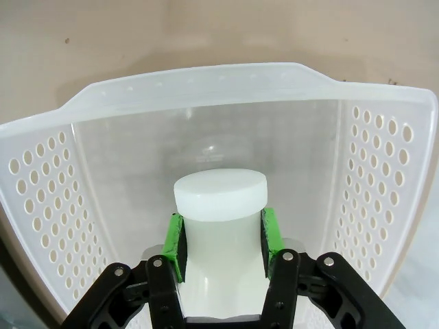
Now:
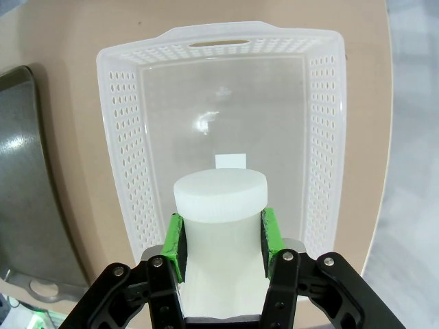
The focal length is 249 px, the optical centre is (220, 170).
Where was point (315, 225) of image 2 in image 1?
hidden
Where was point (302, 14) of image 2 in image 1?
[342, 21]
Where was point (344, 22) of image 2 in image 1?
[400, 38]
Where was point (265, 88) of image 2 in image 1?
[277, 148]
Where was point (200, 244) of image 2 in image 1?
moved
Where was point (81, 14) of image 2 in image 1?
out of view
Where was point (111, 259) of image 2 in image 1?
hidden
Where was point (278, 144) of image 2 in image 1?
[291, 224]
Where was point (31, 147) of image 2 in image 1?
out of view
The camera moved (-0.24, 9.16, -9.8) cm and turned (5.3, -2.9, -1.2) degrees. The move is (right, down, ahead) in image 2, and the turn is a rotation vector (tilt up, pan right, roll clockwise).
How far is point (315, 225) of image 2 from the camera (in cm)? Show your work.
In image 1: hidden, so can't triangulate
Depth by eye ≈ 27.4 cm
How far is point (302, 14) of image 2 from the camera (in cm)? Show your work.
In image 1: (342, 21)
Lens distortion: too large to triangulate
Depth by eye ≈ 23.2 cm
